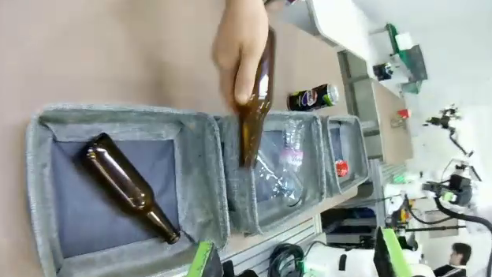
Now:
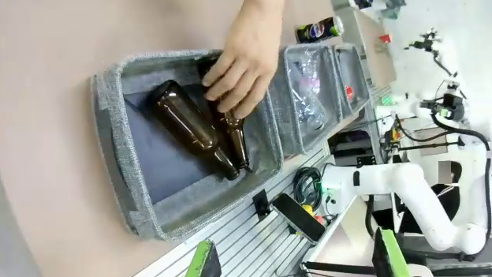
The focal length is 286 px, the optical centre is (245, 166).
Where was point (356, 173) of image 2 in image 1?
[343, 256]
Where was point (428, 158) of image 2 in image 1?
[437, 240]
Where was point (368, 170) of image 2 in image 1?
[356, 255]
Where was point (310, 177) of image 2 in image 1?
[291, 255]
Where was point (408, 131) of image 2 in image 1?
[419, 211]
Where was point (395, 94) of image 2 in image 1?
[409, 172]
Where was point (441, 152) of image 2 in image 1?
[452, 235]
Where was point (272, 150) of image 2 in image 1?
[219, 225]
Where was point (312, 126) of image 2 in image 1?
[288, 202]
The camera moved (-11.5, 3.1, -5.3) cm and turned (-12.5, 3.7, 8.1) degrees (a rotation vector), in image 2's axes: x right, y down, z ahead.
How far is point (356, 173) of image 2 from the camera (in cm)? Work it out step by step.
Match in image 1: (343, 256)
Lens distortion: too large to triangulate
Estimated depth ~ 100.2 cm
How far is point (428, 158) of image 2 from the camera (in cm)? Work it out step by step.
Match in image 1: (437, 240)
Lens distortion: too large to triangulate
Estimated depth ~ 262.8 cm
